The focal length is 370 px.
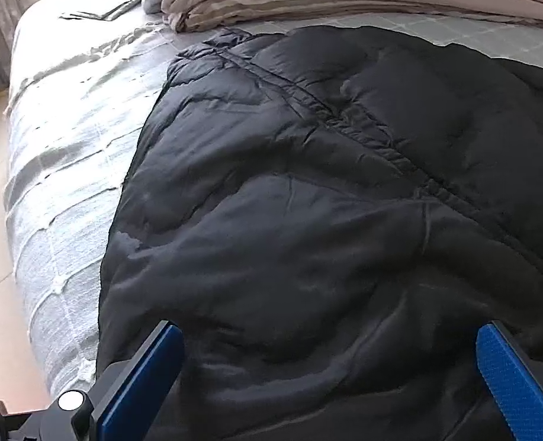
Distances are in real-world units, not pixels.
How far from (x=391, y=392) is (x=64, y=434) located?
93 mm

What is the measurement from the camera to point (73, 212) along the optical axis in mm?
292

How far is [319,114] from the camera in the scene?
0.559 ft

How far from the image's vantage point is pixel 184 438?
11.0 cm

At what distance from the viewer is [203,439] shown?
10.8 cm

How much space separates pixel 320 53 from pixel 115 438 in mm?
221

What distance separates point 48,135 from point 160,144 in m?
0.286

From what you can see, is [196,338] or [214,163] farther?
[214,163]

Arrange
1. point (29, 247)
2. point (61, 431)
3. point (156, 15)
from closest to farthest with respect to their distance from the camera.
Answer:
point (61, 431), point (29, 247), point (156, 15)

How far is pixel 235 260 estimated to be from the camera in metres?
0.136

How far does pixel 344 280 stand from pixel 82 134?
36.7 centimetres

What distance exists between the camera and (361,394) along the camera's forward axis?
103mm

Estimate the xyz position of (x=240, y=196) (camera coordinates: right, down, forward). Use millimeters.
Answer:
(-13, -10, 154)

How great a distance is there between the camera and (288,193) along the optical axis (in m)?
0.147

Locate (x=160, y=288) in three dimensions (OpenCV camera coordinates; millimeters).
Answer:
(-46, 27, 143)

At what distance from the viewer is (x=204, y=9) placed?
50.9 cm

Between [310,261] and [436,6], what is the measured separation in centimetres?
59.6

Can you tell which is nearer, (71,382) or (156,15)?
(71,382)

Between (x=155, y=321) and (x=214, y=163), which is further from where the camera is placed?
(x=214, y=163)

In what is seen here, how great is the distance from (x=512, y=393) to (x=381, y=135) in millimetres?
120

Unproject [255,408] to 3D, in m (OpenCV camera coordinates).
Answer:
(-0.007, 0.061, 0.108)

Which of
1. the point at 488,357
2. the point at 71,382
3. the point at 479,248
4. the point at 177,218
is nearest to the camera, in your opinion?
the point at 488,357

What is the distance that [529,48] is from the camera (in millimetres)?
445
